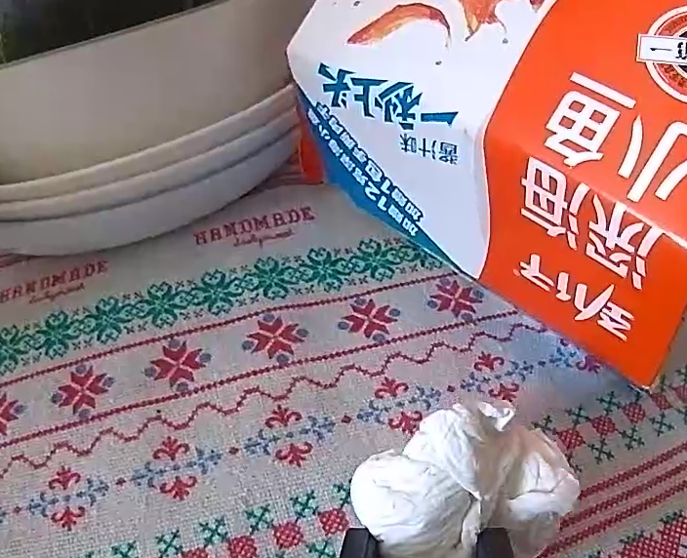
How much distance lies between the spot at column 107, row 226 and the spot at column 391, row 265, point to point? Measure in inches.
4 inches
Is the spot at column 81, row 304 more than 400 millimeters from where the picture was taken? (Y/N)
N
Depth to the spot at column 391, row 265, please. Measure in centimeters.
20 centimeters
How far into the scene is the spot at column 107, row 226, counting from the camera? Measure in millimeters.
177 millimeters
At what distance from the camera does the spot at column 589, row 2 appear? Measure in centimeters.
12 centimeters
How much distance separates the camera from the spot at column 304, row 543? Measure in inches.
5 inches
